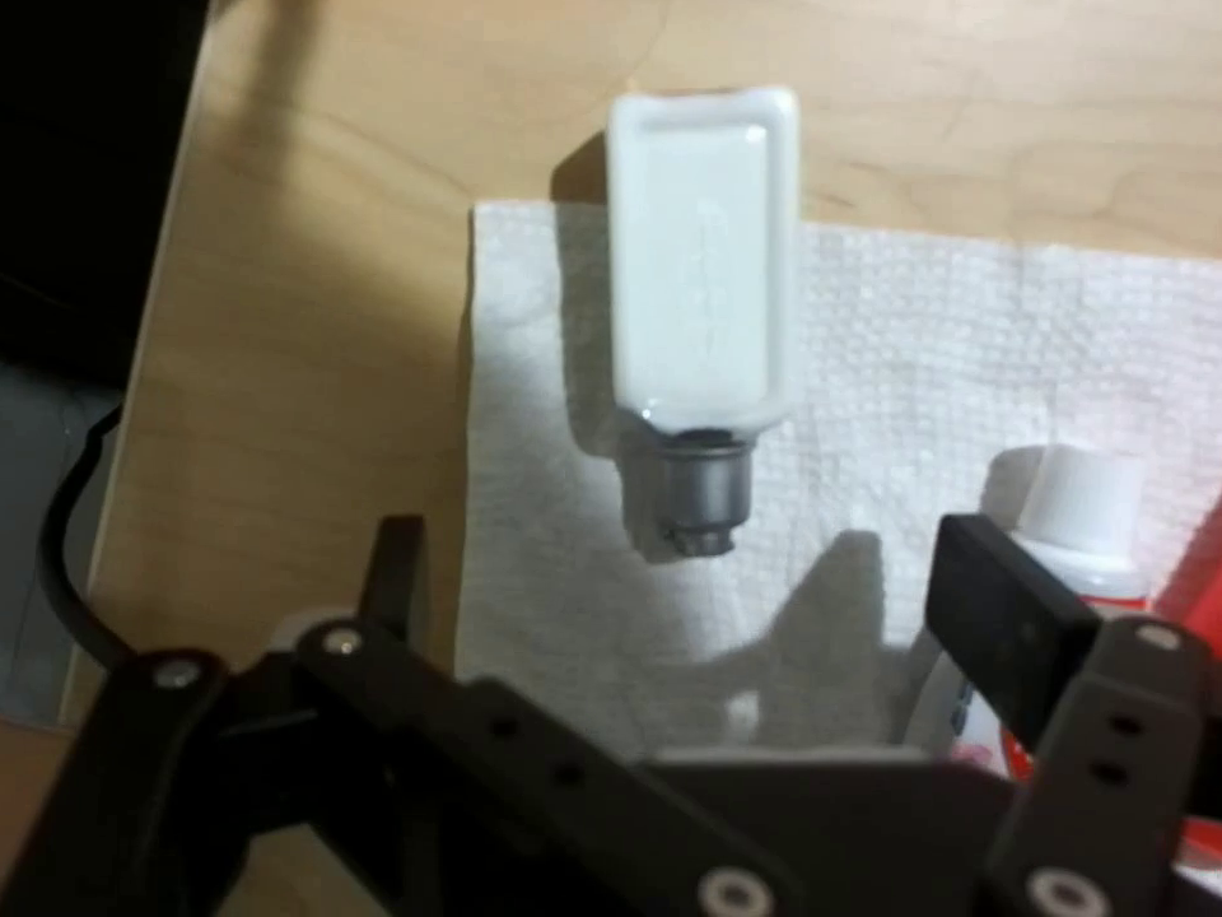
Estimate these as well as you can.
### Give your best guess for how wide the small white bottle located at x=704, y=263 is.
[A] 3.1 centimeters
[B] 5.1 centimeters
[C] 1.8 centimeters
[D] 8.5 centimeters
A

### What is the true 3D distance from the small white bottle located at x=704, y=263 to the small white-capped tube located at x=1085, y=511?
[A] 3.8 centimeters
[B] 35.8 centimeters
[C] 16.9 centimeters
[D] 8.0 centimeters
D

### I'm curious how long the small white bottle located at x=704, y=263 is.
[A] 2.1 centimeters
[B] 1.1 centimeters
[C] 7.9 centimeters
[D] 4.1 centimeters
C

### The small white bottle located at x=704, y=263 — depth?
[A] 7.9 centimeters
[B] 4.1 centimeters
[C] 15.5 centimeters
C

